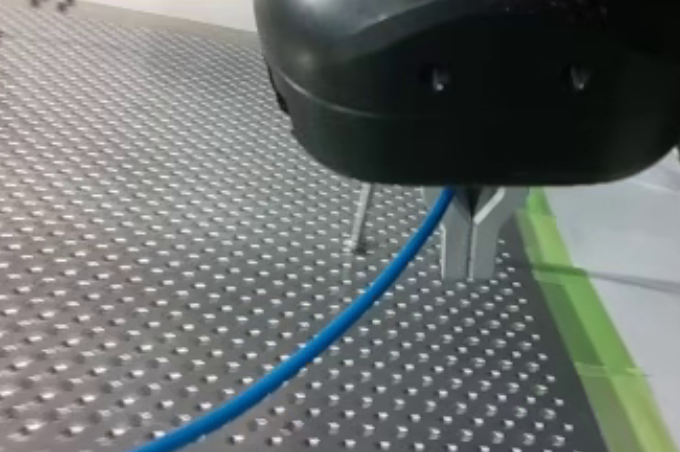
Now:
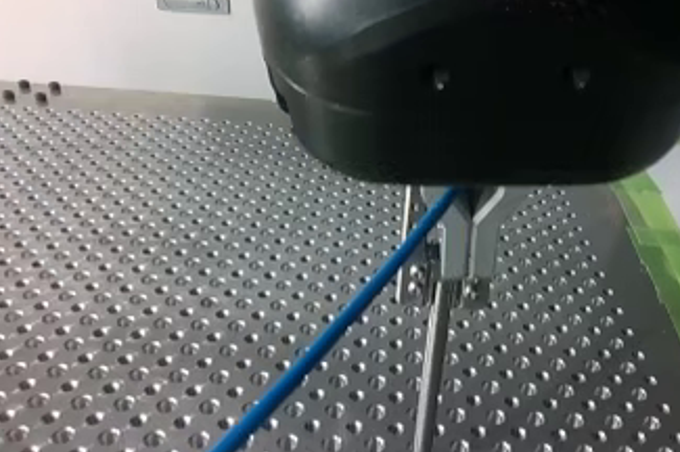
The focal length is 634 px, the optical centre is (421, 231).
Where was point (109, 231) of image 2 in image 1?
[146, 103]
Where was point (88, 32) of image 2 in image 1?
out of view
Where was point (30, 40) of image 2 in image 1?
out of view
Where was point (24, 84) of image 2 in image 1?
out of view
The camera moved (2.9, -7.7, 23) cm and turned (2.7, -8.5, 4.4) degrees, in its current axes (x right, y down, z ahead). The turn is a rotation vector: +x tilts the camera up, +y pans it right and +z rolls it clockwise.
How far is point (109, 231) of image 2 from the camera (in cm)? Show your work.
Match in image 1: (146, 103)
Lens distortion: small
Without the rotation = (146, 103) rotated by (-2.7, 8.5, -4.4) degrees = (246, 156)
Shift in x = 246 - 109 = 137 px
Pixels from centre = 246 - 421 = -175 px
Depth = (focal length · move right - pixels from centre · move ahead) / shift = (634 · 2.9 - (-175) · 23) / 137 = (1838.6 - (-4025)) / 137 = 5863.6 / 137 = 42.8 cm
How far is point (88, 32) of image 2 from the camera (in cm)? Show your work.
Match in image 1: out of view, so can't triangulate
Depth by eye ≈ 106.8 cm
